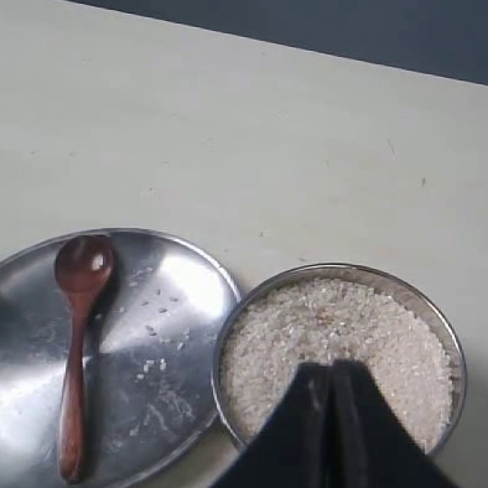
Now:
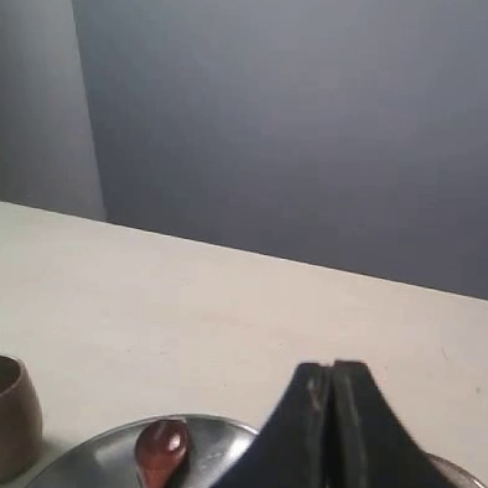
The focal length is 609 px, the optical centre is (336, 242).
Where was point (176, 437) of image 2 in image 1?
[99, 256]
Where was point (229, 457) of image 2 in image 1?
[162, 273]
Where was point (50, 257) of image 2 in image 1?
out of view
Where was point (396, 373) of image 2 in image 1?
[339, 167]
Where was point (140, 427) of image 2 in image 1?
[57, 245]
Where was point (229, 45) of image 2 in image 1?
out of view
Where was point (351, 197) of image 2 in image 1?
out of view
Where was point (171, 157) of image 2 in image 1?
out of view
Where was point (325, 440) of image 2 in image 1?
on the gripper
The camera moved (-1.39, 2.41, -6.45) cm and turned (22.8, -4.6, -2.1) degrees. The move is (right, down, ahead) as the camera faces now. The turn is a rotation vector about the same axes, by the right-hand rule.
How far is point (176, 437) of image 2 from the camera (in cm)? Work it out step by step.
Same point in image 1: (99, 256)
Lens distortion: small
With the camera's turn undone = (99, 256) rotated by (-22.8, 4.6, 2.1) degrees = (131, 502)
Disparity in y = 502 − 437 = 65 px
Pixels from centre = 502 − 242 = 260 px
Depth = (focal length × move down − pixels from centre × move ahead) / disparity = (609 × 2.41 − 260 × (-6.45)) / 65 = (1467.69 − (-1677)) / 65 = 3144.69 / 65 = 48.4 cm
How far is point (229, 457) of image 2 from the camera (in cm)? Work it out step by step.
Same point in image 1: (162, 273)
Lens distortion: small
With the camera's turn undone = (162, 273) rotated by (-22.8, 4.6, 2.1) degrees = (193, 525)
Disparity in y = 525 − 457 = 68 px
Pixels from centre = 525 − 242 = 283 px
Depth = (focal length × move down − pixels from centre × move ahead) / disparity = (609 × 2.41 − 283 × (-6.45)) / 68 = (1467.69 − (-1825.35)) / 68 = 3293.04 / 68 = 48.4 cm
